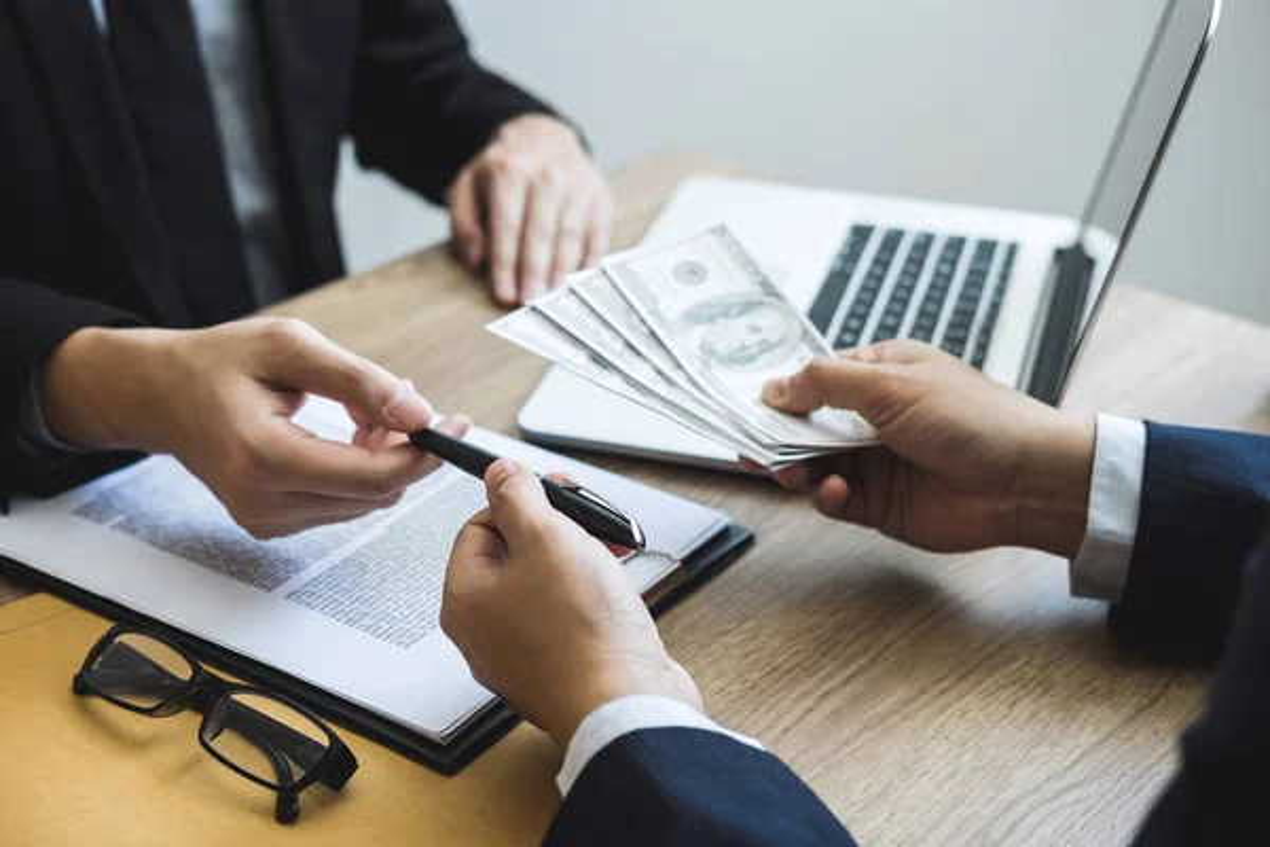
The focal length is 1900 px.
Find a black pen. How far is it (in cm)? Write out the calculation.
Position in the image: (555, 492)
Opposite edges: (411, 433), (644, 538)
Span in the image = sqrt((644 - 411)**2 + (538 - 433)**2) = 256 px
Physical span ~ 11.3 cm
Distance = focal length * physical span / span in the image = 1900 * 11.3 / 256 = 83.9 cm
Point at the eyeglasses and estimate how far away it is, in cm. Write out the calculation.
Position in the image: (225, 714)
Opposite edges: (94, 649), (346, 782)
Span in the image = sqrt((346 - 94)**2 + (782 - 649)**2) = 285 px
Physical span ~ 12.4 cm
Distance = focal length * physical span / span in the image = 1900 * 12.4 / 285 = 82.7 cm
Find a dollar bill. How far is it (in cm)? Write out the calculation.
Position in the image: (612, 377)
Opposite edges: (500, 318), (779, 466)
Span in the image = sqrt((779 - 500)**2 + (466 - 318)**2) = 316 px
Physical span ~ 16.1 cm
Distance = focal length * physical span / span in the image = 1900 * 16.1 / 316 = 96.8 cm
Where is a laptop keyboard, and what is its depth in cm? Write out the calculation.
Position in the image: (915, 291)
Opposite edges: (818, 293), (1008, 284)
Span in the image = sqrt((1008 - 818)**2 + (293 - 284)**2) = 190 px
Physical span ~ 11.6 cm
Distance = focal length * physical span / span in the image = 1900 * 11.6 / 190 = 116.0 cm
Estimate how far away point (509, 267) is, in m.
1.206
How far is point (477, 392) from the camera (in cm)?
108.4
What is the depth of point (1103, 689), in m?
0.871
